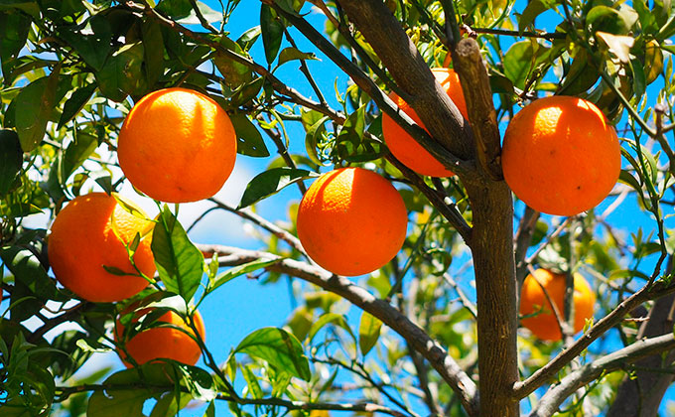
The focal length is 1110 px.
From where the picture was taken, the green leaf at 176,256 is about 83.4 cm away.
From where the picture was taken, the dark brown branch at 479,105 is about 68.9 cm away.
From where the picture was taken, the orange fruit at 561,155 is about 69.4 cm away.
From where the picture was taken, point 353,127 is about 77.8 cm away.
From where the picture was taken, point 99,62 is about 73.5 cm away.
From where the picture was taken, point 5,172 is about 81.6 cm away.
